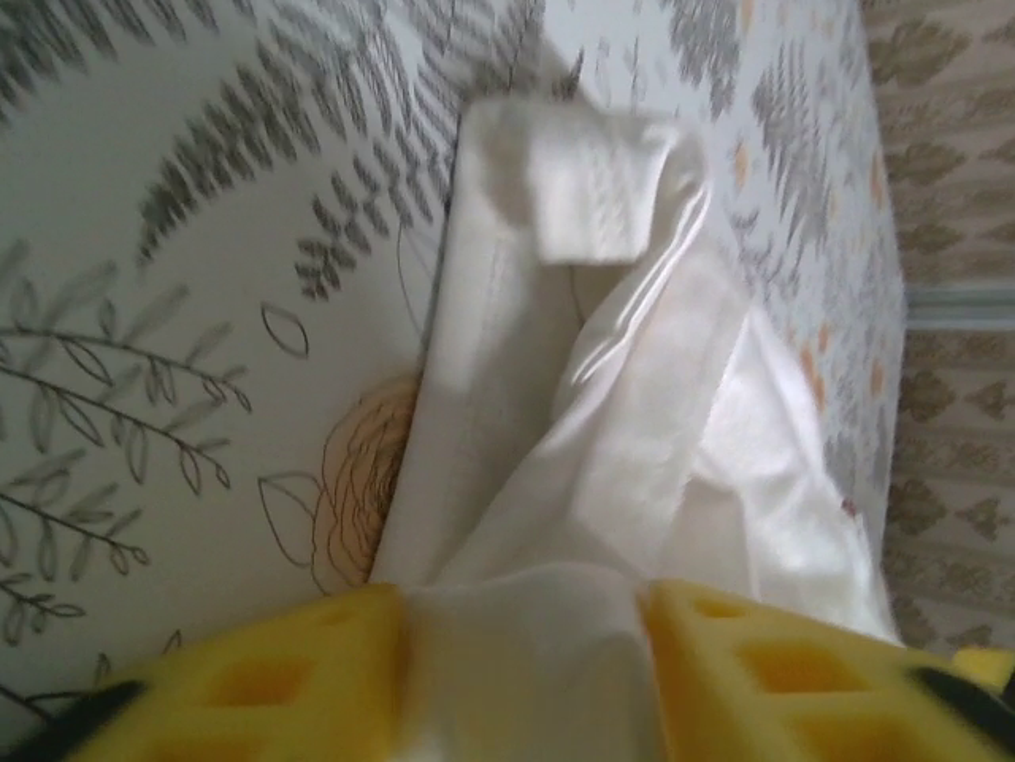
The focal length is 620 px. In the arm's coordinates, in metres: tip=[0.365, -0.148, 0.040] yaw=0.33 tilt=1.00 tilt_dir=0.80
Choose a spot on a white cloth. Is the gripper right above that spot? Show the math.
White cloth: pixel (540, 477)
Spot straight below the gripper: (477, 594)
Gap right in the image ≈ 0.012 m
Gap up in the image ≈ 0.018 m
Image right, in the arm's axes = (cos(yaw), sin(yaw)) = (cos(0.33), sin(0.33)) = (0.946, 0.324)
Image up, in the arm's axes = (-sin(yaw), cos(yaw)) = (-0.324, 0.946)
Move = gap right × image right + gap up × image up = 0.012 × (0.946, 0.324) + 0.018 × (-0.324, 0.946) = (0.006, 0.021) m
Goal = tip + move = (0.365, -0.148) + (0.006, 0.021) = (0.371, -0.127) m
Distance to move = √(0.006² + 0.021²) = 0.022 m
Lined up (within 0.02 m)? 0.022 ≥ 0.02, so no
